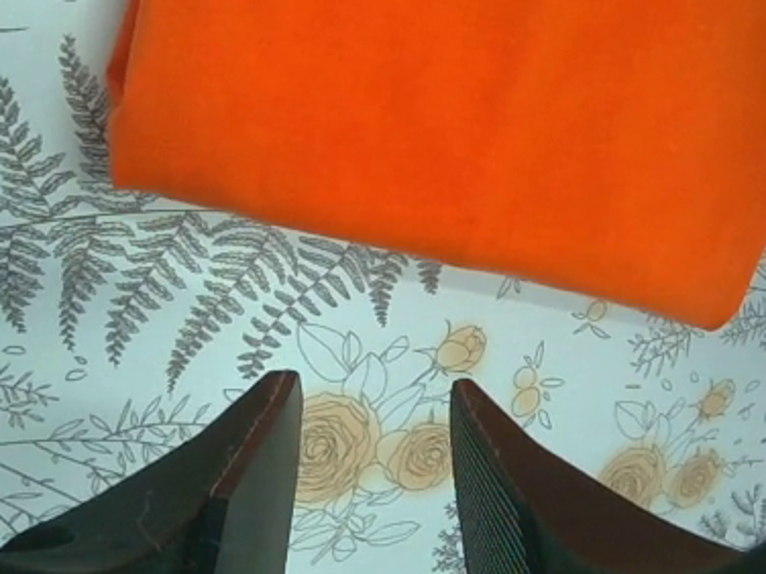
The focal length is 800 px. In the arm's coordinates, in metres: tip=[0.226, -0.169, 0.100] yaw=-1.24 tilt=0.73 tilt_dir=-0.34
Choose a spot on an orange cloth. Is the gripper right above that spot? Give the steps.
Orange cloth: pixel (516, 37)
Spot straight below the gripper: (221, 276)
Offset right in the image ~ 0.078 m
Offset up in the image ~ 0.063 m
Image right, in the arm's axes = (cos(yaw), sin(yaw)) = (cos(-1.24), sin(-1.24)) = (0.325, -0.946)
Image up, in the arm's axes = (-sin(yaw), cos(yaw)) = (0.946, 0.325)
Move = offset right * image right + offset up * image up = 0.078 * (0.325, -0.946) + 0.063 * (0.946, 0.325) = (0.085, -0.053) m
Goal = tip + move = (0.226, -0.169) + (0.085, -0.053) = (0.311, -0.222) m
Length of the move = sqrt(0.085**2 + (-0.053)**2) = 0.100 m
Lined up (within 0.02 m)? 0.100 >= 0.02, so no
